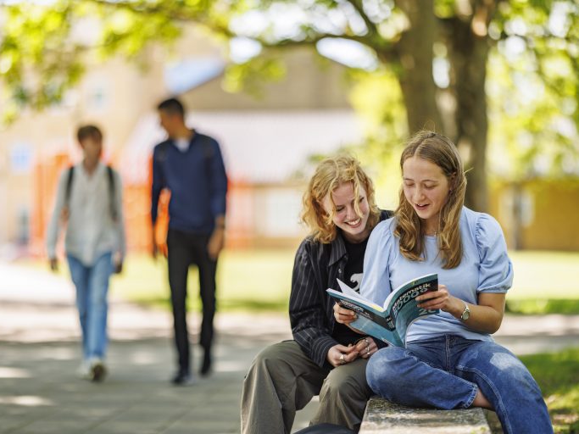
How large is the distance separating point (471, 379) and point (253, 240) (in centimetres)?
4118

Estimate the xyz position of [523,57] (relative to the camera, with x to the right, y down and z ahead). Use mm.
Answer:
(3848, -2628, 17324)

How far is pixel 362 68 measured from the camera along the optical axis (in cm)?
1867

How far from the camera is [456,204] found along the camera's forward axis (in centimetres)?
445

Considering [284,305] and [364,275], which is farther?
[284,305]

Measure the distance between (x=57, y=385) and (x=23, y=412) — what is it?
4.34ft

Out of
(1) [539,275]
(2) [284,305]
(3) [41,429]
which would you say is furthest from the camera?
(1) [539,275]

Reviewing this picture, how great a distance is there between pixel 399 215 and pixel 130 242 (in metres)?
35.9

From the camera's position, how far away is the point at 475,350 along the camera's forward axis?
4325mm

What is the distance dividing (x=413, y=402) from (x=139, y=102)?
50.3 metres

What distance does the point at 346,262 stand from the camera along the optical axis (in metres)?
4.89

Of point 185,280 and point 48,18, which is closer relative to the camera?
point 185,280

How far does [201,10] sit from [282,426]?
12.5 meters

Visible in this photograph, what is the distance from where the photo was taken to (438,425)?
3815mm

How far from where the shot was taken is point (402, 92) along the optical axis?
582 inches

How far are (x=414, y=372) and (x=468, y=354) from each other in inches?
12.6

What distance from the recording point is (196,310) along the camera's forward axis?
637 inches

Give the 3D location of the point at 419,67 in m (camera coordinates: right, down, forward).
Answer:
(1.77, -2.05, 14.39)

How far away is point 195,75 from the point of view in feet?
200

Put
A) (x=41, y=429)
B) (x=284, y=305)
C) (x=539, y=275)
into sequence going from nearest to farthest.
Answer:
(x=41, y=429) < (x=284, y=305) < (x=539, y=275)

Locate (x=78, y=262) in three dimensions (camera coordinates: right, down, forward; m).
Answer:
(-1.81, 0.39, 9.01)

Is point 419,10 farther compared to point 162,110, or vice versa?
point 419,10

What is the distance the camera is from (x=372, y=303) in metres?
4.18
